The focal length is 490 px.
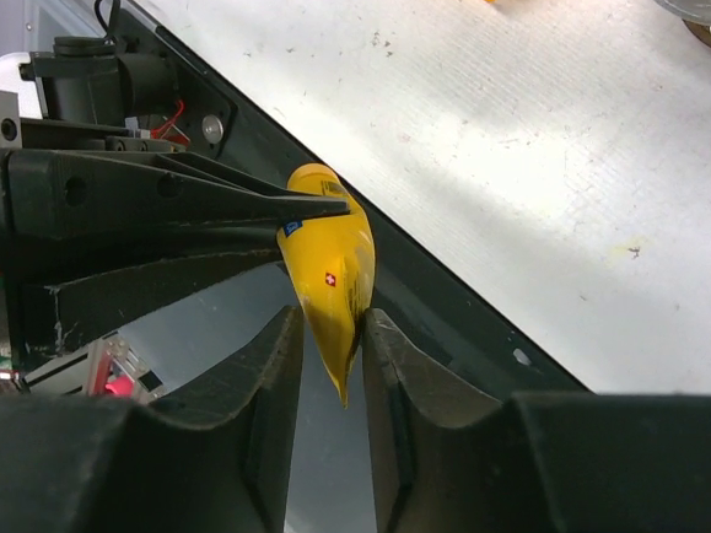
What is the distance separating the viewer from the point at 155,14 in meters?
0.498

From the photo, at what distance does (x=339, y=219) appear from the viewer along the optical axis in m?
0.192

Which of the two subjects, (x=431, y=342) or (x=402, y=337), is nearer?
(x=402, y=337)

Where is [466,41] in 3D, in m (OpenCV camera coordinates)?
(0.079, -0.161, 0.341)

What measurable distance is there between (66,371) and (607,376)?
6.816ft

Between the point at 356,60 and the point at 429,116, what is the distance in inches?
3.08

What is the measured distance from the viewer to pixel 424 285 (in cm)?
43.5

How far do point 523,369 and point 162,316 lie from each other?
515 mm

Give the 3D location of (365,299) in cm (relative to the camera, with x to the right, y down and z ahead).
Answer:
(0.3, 1.1, 15.9)

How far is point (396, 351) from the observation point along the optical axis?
4.02 inches

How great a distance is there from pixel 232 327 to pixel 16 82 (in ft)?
1.148

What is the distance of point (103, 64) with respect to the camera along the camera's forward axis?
410 millimetres

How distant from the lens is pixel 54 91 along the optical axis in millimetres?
392

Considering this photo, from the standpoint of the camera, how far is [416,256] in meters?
0.428

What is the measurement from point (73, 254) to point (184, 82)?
417 mm

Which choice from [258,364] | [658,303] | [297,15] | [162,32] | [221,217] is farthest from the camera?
[162,32]

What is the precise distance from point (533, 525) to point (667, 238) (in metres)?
0.344

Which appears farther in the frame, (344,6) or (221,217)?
(344,6)

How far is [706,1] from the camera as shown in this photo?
175 millimetres

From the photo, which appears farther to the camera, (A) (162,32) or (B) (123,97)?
(A) (162,32)

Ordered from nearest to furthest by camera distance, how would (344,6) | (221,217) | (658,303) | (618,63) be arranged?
1. (221,217)
2. (618,63)
3. (658,303)
4. (344,6)

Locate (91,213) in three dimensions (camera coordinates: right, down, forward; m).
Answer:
(-0.073, -0.015, 0.130)

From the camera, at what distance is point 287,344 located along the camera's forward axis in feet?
0.364
